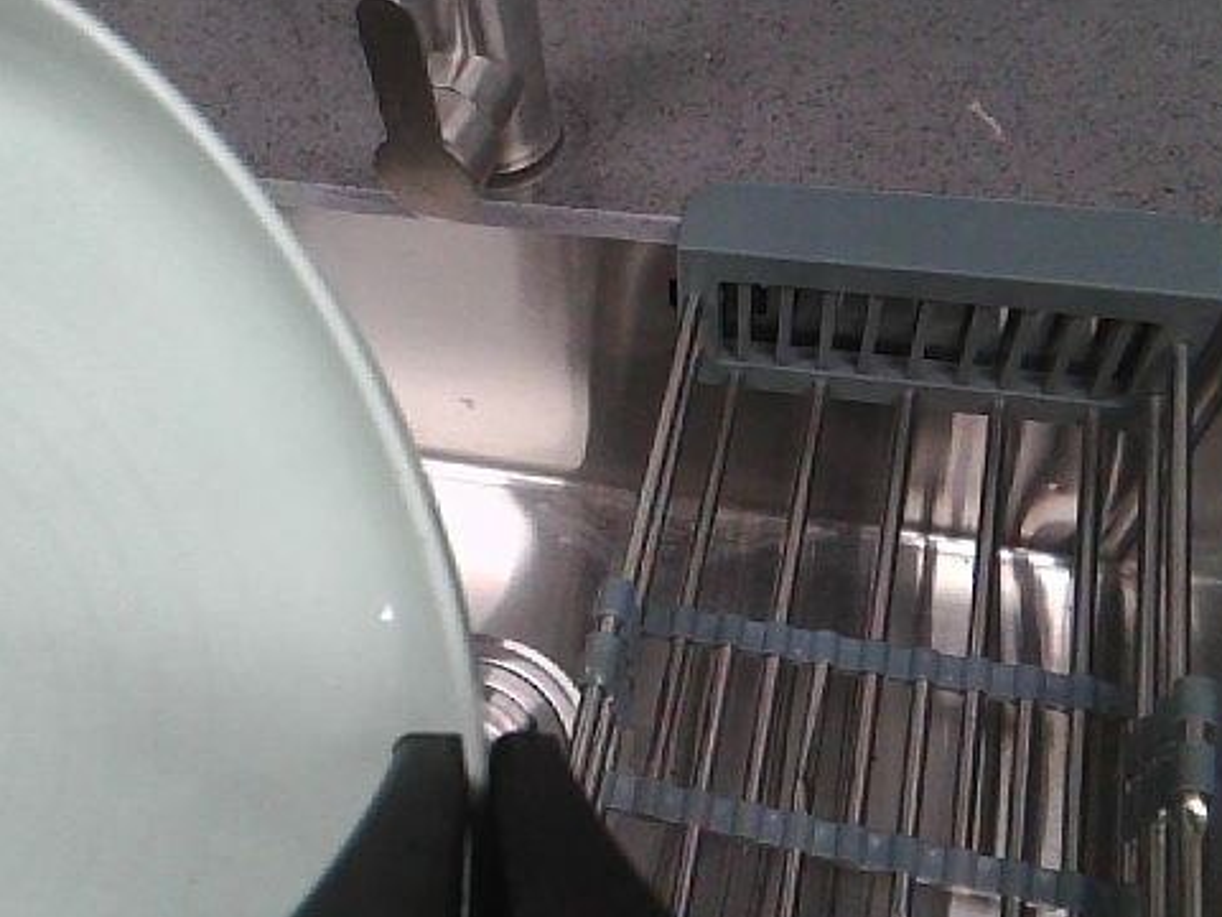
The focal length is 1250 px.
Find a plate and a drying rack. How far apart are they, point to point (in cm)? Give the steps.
Plate: at (67, 602), depth ≈ 16.1 cm
Drying rack: at (859, 780), depth ≈ 44.4 cm
Difference in the image plane ≈ 20.6 cm
Depth difference = 44.4 − 16.1 = 28.3 cm
Straight-line distance = √(difference in the image plane² + depth difference²) = √(20.6² + 28.3²) = 35.0 cm
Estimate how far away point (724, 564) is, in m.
0.605
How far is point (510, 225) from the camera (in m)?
0.502
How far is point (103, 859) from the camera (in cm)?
16.0
